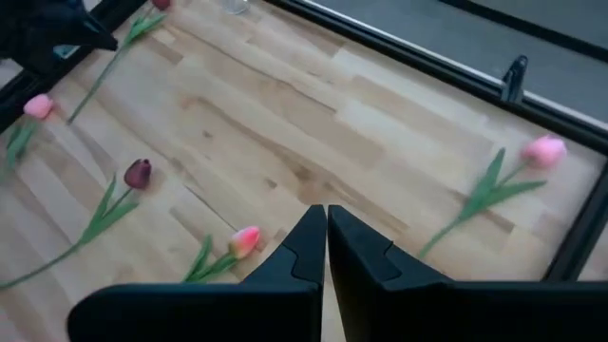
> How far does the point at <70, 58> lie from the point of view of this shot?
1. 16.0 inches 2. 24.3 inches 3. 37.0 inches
2.
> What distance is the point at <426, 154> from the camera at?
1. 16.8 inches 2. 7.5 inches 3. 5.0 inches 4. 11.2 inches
1.
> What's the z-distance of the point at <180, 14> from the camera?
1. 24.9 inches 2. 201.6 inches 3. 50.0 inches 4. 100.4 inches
1.
